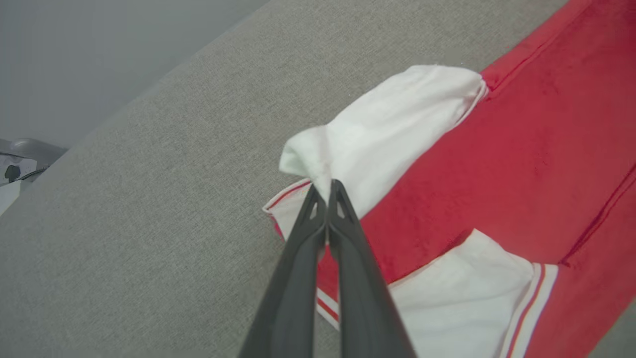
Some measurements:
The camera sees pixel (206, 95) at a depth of twenty-one centimetres.
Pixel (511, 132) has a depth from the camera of eighteen centimetres.
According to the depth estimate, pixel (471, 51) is twenty centimetres from the camera.
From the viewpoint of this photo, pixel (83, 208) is twenty centimetres away.
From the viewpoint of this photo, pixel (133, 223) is nineteen centimetres away.
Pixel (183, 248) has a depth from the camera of eighteen centimetres.
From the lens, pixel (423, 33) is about twenty centimetres away.
